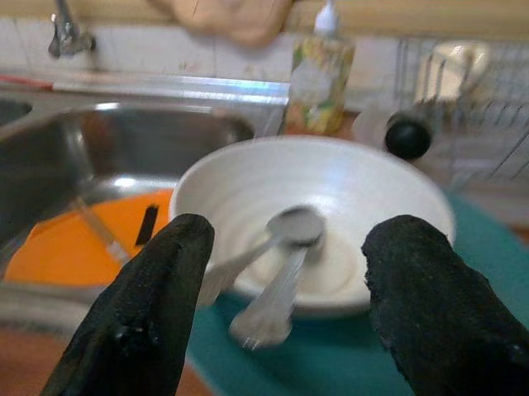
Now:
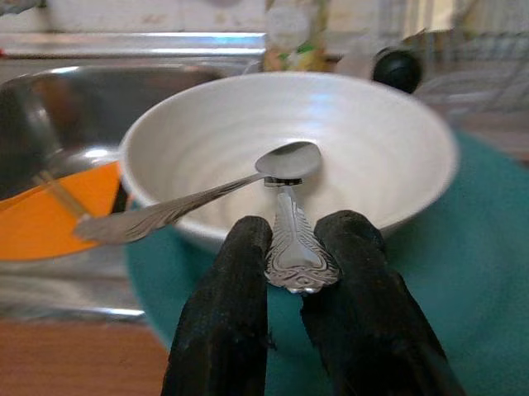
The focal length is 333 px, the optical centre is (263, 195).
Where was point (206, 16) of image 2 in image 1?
[236, 66]
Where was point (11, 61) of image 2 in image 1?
[57, 94]
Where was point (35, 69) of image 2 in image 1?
[79, 103]
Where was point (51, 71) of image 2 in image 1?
[93, 106]
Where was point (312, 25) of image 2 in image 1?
[332, 85]
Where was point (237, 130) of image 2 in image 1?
[264, 186]
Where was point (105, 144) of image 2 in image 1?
[132, 174]
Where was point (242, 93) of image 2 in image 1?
[271, 154]
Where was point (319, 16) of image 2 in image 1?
[340, 79]
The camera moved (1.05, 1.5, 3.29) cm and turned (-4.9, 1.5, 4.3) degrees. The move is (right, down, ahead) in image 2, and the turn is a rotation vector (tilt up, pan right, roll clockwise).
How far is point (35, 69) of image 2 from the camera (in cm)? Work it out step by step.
Same point in image 1: (79, 103)
Lens distortion: small
Without the rotation = (79, 103) rotated by (4.9, -1.5, -4.3) degrees = (55, 85)
Parallax in x = 55 − 35 = 20 px
Pixels from centre = 55 − 263 = -208 px
Depth = (focal length × move right − pixels from centre × move ahead) / parallax = (333 × 1.05 − (-208) × 3.29) / 20 = (349.65 − (-684.32)) / 20 = 1033.97 / 20 = 51.7 cm
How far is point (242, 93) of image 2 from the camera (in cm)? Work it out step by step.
Same point in image 1: (271, 154)
Lens distortion: small
Without the rotation = (271, 154) rotated by (4.9, -1.5, -4.3) degrees = (258, 125)
Parallax in y = 125 − 93 = 32 px
Pixels from centre = 125 − 195 = -70 px
Depth = (focal length × move down − pixels from centre × move ahead) / parallax = (333 × 1.5 − (-70) × 3.29) / 32 = (499.5 − (-230.3)) / 32 = 729.8 / 32 = 22.8 cm
